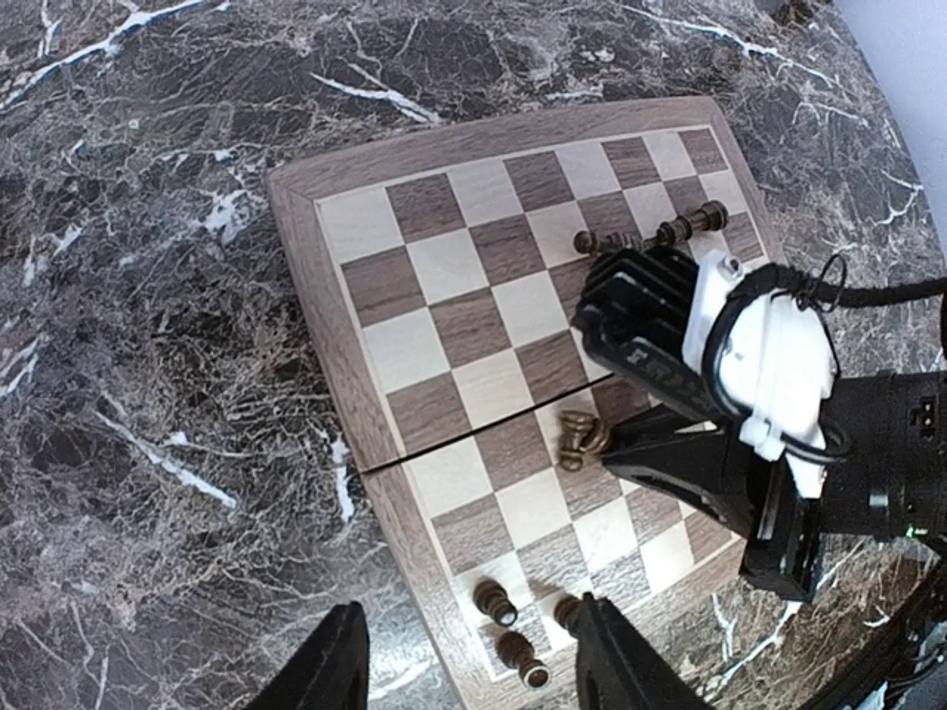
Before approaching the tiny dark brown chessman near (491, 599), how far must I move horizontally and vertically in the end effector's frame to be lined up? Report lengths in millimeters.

To center the tiny dark brown chessman near (491, 599) on the tool axis, the gripper moves 11 mm to the right and 94 mm down.

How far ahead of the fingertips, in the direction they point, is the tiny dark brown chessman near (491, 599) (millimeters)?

Along the tool axis, the tiny dark brown chessman near (491, 599) sits beyond the tool tip by 83 mm.

